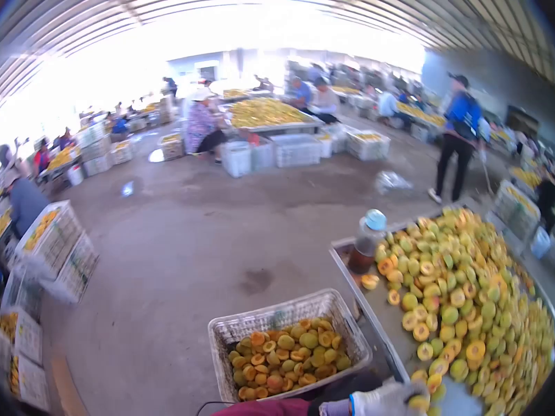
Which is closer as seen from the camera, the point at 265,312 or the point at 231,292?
the point at 265,312

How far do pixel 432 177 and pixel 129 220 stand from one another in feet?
10.86

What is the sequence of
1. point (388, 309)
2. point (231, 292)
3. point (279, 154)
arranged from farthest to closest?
point (279, 154), point (231, 292), point (388, 309)

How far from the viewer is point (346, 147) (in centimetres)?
274.8

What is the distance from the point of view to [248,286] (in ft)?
3.79

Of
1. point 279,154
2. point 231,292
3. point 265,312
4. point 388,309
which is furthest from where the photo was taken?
point 279,154

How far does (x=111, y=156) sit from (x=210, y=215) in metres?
2.29

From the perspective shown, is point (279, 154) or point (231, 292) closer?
point (231, 292)

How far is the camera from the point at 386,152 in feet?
8.50

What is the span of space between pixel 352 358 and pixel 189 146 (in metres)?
2.71

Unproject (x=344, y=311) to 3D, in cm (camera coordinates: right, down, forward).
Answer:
(27.2, 41.3, 75.3)

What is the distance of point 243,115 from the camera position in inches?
104.20

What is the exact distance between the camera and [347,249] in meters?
0.80

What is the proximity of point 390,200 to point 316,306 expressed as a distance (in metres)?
1.53

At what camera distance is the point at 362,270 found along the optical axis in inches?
29.86

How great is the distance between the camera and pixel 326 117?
9.535 ft

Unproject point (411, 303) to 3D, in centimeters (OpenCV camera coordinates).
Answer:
(46.6, 32.9, 57.5)

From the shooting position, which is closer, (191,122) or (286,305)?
(286,305)

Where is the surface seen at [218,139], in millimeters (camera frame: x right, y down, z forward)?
(-708, -831, 2419)

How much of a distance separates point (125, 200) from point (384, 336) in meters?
2.43

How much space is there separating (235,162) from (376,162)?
1729 mm

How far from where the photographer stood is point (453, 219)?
837 mm

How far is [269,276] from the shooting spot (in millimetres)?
1222
